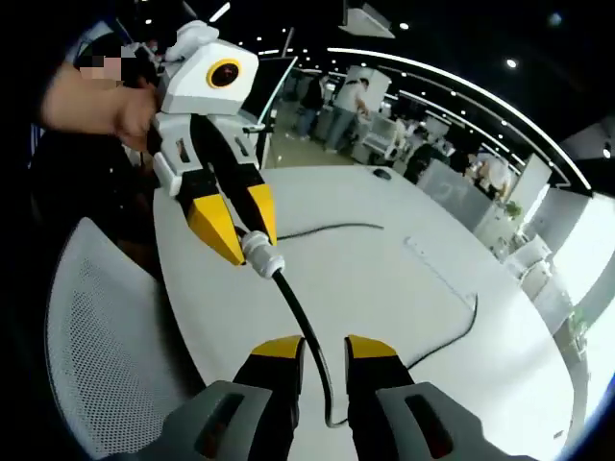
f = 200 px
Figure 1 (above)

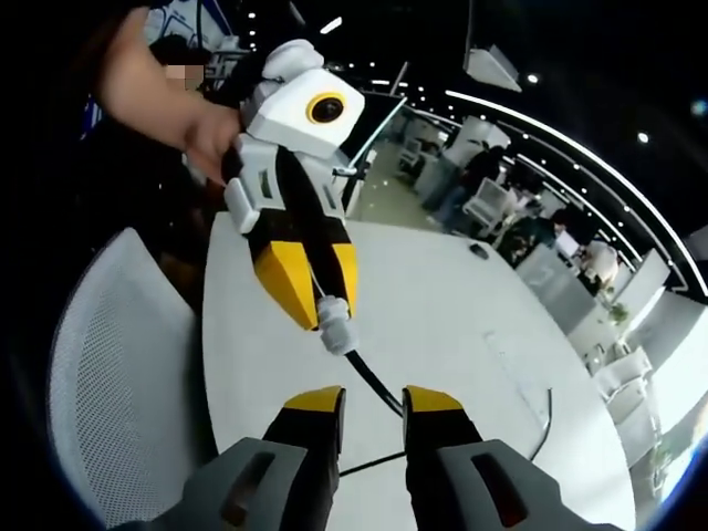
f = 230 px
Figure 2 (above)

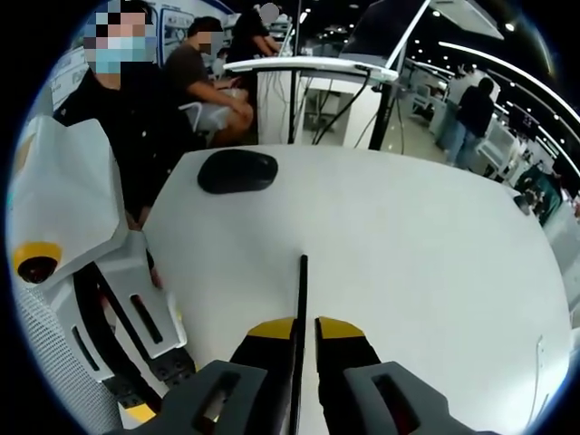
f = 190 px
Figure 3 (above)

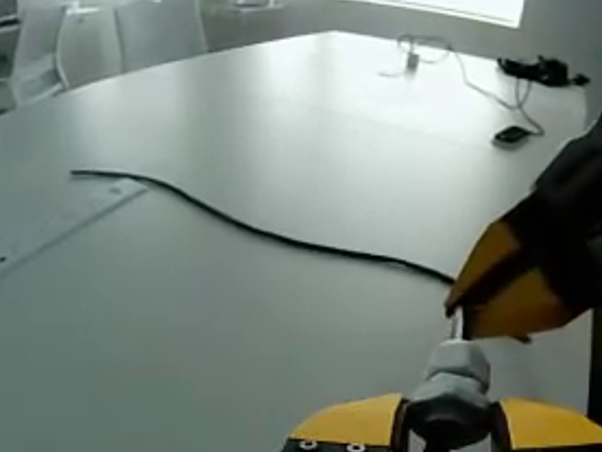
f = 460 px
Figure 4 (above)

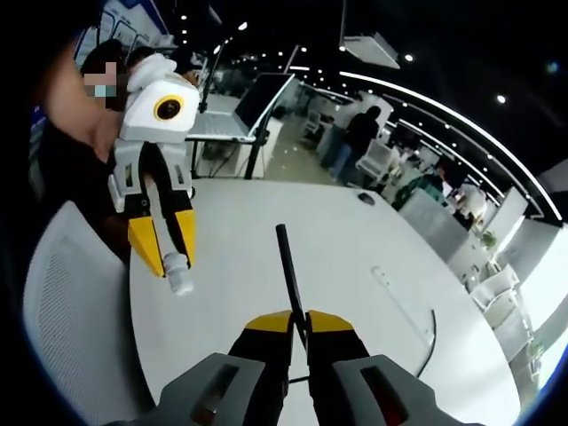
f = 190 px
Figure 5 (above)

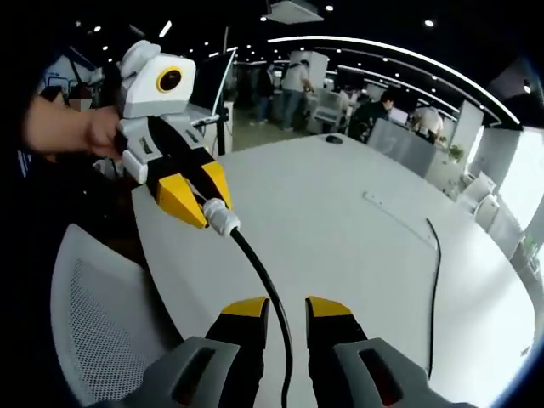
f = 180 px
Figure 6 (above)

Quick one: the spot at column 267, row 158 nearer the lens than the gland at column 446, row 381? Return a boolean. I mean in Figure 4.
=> False
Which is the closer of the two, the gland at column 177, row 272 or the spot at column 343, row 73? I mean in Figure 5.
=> The gland at column 177, row 272
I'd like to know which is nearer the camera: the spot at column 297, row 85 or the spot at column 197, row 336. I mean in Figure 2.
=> The spot at column 297, row 85
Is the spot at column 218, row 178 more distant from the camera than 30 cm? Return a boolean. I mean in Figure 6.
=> False
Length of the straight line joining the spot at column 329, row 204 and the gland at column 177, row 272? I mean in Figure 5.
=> 65.0 cm
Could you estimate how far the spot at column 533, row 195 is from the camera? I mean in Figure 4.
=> 18.8 cm
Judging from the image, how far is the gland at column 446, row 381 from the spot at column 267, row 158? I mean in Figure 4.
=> 63.8 cm
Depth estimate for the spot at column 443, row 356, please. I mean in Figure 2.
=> 41.6 cm
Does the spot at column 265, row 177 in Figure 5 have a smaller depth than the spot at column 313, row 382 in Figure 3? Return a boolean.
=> False
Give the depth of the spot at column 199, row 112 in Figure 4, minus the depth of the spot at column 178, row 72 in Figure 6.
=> 81.2 cm
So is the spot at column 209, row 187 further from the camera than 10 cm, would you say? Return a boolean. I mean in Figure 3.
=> True
